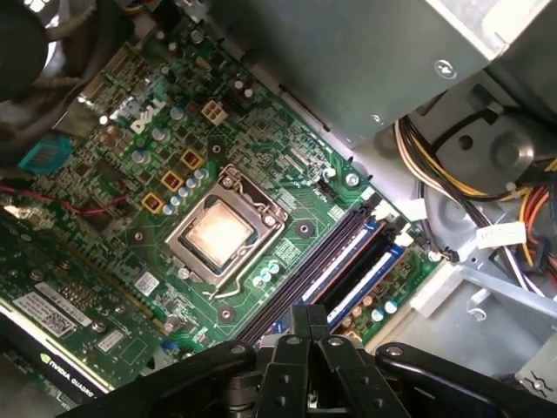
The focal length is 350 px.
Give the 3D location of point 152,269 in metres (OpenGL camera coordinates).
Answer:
(-0.081, -0.037, -0.221)

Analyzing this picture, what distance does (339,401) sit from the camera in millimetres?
92

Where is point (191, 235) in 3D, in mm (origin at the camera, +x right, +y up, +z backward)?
(-55, -14, -216)

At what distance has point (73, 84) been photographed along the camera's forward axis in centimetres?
15.9

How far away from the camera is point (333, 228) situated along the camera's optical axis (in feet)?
0.709

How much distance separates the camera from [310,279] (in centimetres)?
21.5

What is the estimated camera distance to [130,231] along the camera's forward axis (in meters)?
0.219

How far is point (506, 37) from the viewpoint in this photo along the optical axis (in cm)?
7.4

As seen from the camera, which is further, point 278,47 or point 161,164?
point 161,164

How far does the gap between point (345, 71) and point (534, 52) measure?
13.4 centimetres

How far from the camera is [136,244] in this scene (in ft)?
0.721

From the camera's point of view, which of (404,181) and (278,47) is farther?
(404,181)

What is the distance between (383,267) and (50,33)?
7.42 inches

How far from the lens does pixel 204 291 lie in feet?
0.726

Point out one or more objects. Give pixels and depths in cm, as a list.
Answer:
- graphics card (51, 322): 15.6 cm
- processor socket (217, 233): 21.4 cm
- motherboard (261, 148): 21.7 cm

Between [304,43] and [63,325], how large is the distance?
167 millimetres

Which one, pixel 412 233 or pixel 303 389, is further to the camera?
pixel 412 233
